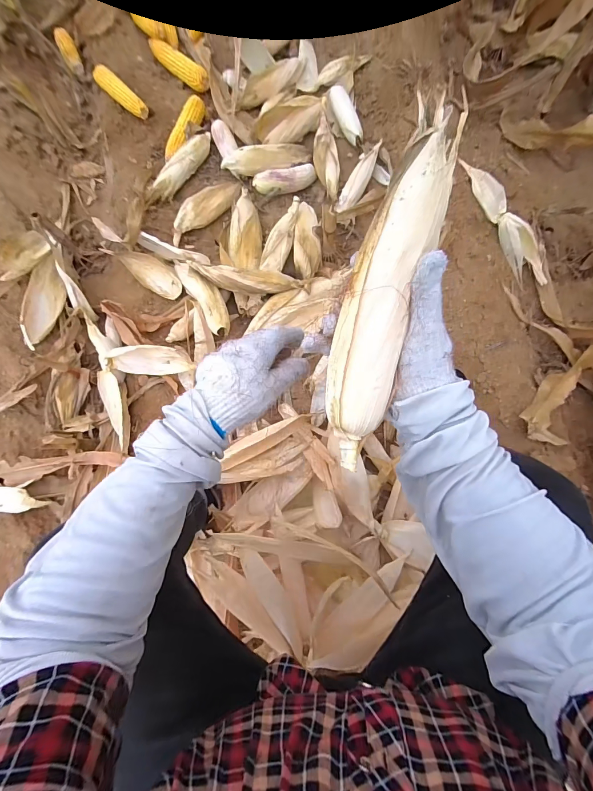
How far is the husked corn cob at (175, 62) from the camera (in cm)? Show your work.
Endpoints: (148, 42), (209, 86)
Physical size ≈ 22.3 cm
Apparent size = √((209 - 148)² + (86 - 42)²) = 75 px
Focal length ≈ 340 px
Depth = focal length · physical size / apparent size = 340 · 22.3 / 75 = 101.1 cm
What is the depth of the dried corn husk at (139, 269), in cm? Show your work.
Endpoints: (101, 248), (179, 296)
Physical size ≈ 24.1 cm
Apparent size = √((179 - 101)² + (296 - 248)²) = 92 px
Depth = focal length · physical size / apparent size = 340 · 24.1 / 92 = 89.1 cm
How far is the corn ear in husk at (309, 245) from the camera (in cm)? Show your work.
Endpoints: (305, 201), (304, 279)
Physical size ≈ 19.7 cm
Apparent size = √((305 - 304)² + (279 - 201)²) = 78 px
Depth = focal length · physical size / apparent size = 340 · 19.7 / 78 = 85.9 cm
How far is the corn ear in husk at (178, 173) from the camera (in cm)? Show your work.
Endpoints: (210, 135), (147, 204)
Physical size ≈ 26.0 cm
Apparent size = √((210 - 147)² + (204 - 135)²) = 93 px
Depth = focal length · physical size / apparent size = 340 · 26.0 / 93 = 95.1 cm
